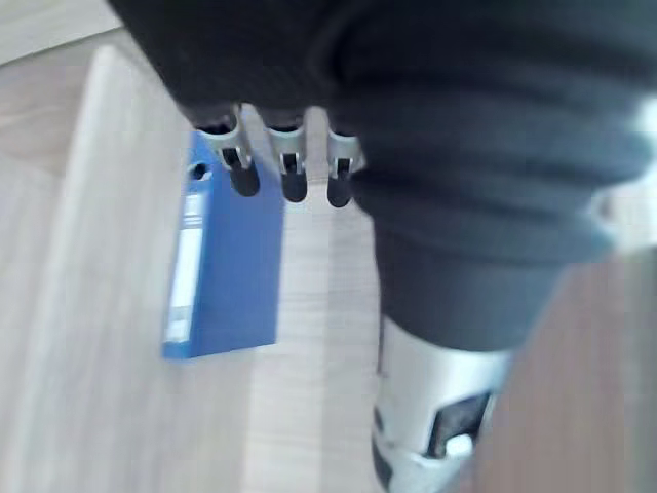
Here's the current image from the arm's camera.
Q1. Checking: how far is the point at (x=549, y=294) from my camera right now?
A1. ~79 millimetres

Q2. The point at (x=144, y=294) to the point at (x=28, y=122), how far?
A2. ~284 millimetres

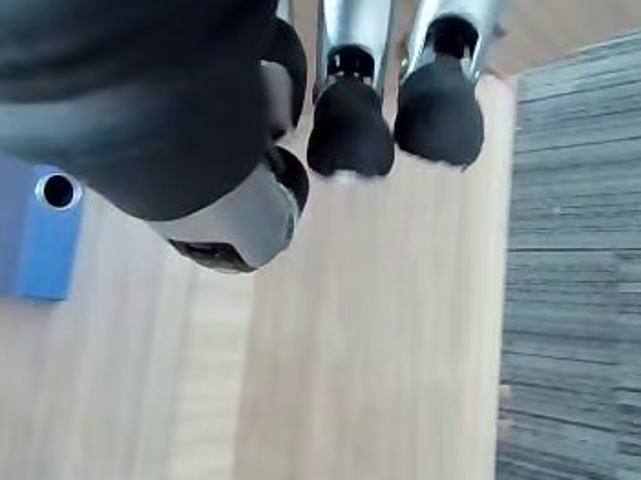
Q3. Checking: how far is the point at (x=35, y=398) from my camera right now?
A3. ~377 millimetres

Q4. The point at (x=57, y=61) to the point at (x=271, y=250), how far?
A4. ~58 millimetres

